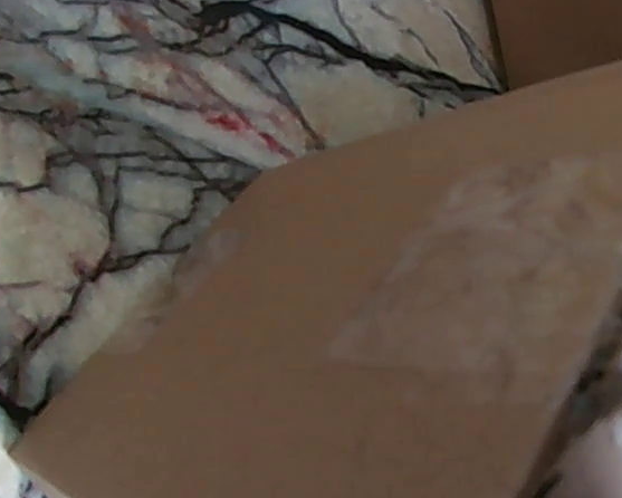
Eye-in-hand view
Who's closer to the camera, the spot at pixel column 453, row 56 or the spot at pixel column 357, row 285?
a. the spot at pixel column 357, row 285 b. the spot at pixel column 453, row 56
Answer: a
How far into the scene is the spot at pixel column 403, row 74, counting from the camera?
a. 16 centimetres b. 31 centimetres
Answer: b
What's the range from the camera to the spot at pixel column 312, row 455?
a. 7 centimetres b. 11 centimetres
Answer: b
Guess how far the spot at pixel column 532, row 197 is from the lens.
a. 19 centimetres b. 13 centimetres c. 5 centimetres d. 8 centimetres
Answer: b
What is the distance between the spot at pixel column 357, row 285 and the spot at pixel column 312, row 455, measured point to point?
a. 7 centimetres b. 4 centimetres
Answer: b
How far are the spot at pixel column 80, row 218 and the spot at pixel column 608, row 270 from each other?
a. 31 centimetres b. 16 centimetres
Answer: b
